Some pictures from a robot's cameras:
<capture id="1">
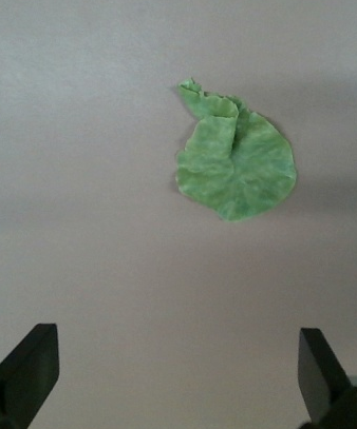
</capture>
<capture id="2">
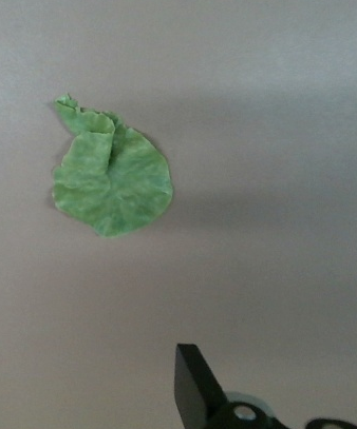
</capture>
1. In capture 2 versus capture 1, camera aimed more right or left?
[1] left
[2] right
2
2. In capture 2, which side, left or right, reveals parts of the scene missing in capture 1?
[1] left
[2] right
2
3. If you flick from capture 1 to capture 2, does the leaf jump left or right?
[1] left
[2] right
1
